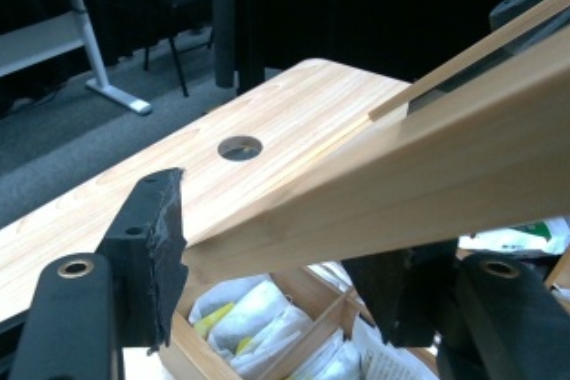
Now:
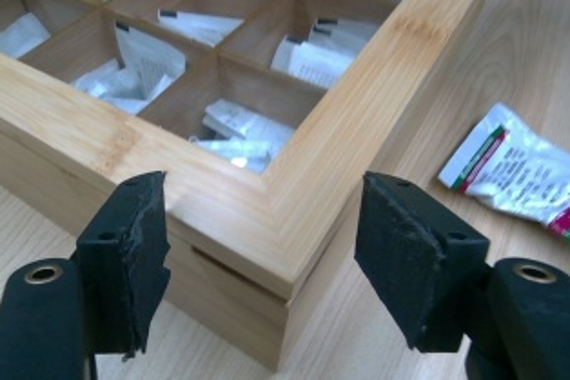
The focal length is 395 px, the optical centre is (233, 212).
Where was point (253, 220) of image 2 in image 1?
out of view
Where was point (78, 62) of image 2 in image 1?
[318, 342]
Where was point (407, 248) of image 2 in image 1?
on the gripper
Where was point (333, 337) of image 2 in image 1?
out of view
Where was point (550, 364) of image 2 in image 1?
on the gripper
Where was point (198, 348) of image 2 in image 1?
out of view
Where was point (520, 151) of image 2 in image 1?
out of view
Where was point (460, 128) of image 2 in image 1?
out of view
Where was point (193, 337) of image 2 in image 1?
out of view
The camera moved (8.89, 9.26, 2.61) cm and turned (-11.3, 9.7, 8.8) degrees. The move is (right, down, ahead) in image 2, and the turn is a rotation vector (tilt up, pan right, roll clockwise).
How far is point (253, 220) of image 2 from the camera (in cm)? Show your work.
Same point in image 1: out of view, so can't triangulate
Depth ≈ 11.5 cm
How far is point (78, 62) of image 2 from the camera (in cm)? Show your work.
Same point in image 1: (318, 342)
Lens distortion: small
With the camera's turn undone = (318, 342) rotated by (11.3, -9.7, -8.8) degrees = (260, 250)
Disparity in y = 250 − 62 = 188 px
Pixels from centre = 250 − 212 = 38 px
Depth = (focal length × move down − pixels from centre × move ahead) / disparity = (395 × 9.26 − 38 × 2.61) / 188 = (3657.7 − 99.18) / 188 = 3558.52 / 188 = 18.9 cm
